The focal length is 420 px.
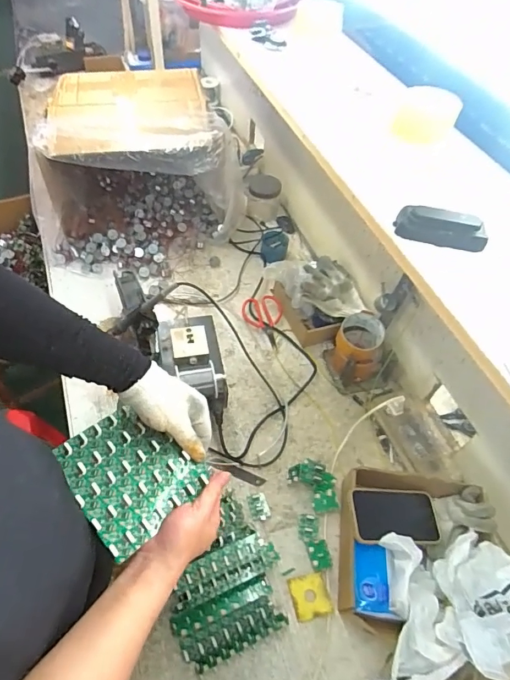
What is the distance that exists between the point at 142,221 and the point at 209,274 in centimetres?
21.4

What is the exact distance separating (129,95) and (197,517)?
2.859 ft

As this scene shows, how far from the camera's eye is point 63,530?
389 millimetres

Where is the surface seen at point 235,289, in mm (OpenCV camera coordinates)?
(-46, -112, 951)

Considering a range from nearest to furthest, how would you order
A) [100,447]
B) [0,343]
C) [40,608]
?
1. [40,608]
2. [0,343]
3. [100,447]

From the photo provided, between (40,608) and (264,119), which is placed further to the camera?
(264,119)

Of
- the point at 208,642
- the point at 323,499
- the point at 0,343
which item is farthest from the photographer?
the point at 323,499

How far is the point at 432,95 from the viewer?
2.129 feet

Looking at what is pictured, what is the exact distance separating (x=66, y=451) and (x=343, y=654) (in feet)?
1.544

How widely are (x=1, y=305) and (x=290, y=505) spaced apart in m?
0.522

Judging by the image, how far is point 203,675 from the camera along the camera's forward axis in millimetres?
546

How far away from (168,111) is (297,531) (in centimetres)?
84.8

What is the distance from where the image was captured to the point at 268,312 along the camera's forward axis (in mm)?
908

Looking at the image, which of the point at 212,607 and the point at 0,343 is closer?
the point at 0,343

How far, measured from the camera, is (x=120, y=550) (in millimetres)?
421

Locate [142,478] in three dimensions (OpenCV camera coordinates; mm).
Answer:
(-127, 156, 461)

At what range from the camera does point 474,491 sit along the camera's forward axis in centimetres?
65.1

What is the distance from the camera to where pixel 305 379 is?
2.726 feet

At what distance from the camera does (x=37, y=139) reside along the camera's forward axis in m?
0.784

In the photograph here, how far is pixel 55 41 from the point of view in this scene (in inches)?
52.86

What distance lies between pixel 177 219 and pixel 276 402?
53.4cm

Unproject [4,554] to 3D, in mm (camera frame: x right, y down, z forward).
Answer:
(-190, 163, 302)

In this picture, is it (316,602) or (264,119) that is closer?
(316,602)
